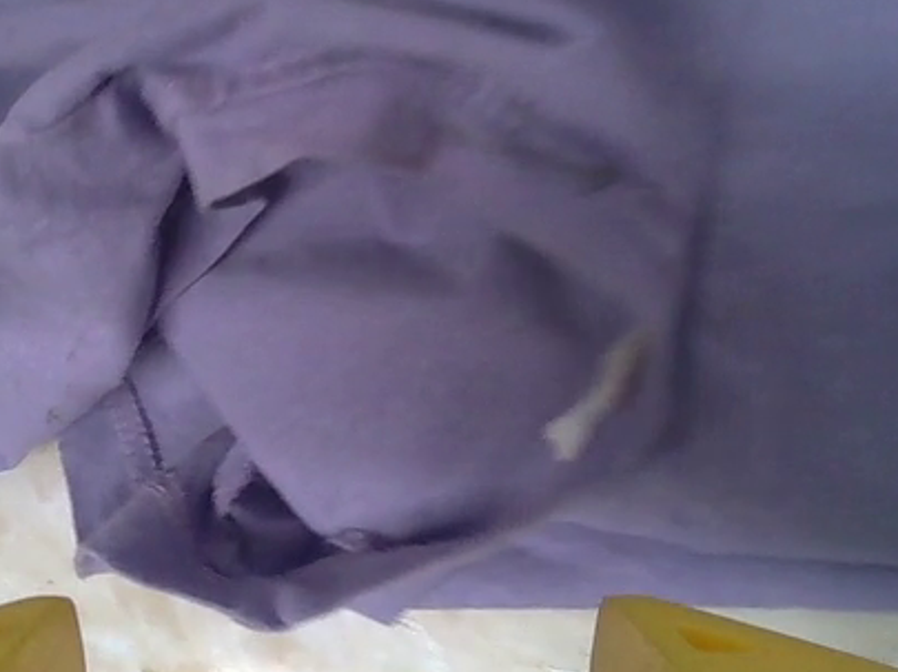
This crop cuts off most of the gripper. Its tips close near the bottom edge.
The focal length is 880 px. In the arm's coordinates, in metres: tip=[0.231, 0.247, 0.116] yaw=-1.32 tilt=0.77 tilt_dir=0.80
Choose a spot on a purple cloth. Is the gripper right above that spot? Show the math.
Purple cloth: at (276, 196)
Spot straight below the gripper: (549, 557)
Gap right in the picture ≈ -0.046 m
Gap up in the picture ≈ 0.075 m
Picture right, in the arm's axes = (cos(yaw), sin(yaw)) = (cos(-1.32), sin(-1.32)) = (0.248, -0.969)
Picture up, in the arm's axes = (-sin(yaw), cos(yaw)) = (0.969, 0.248)
Move = gap right × picture right + gap up × picture up = -0.046 × (0.248, -0.969) + 0.075 × (0.969, 0.248) = (0.061, 0.063) m
Goal = tip + move = (0.231, 0.247) + (0.061, 0.063) = (0.292, 0.310) m
Length of the move = √(0.061² + 0.063²) = 0.088 m
Lined up (within 0.02 m)? 0.088 ≥ 0.02, so no
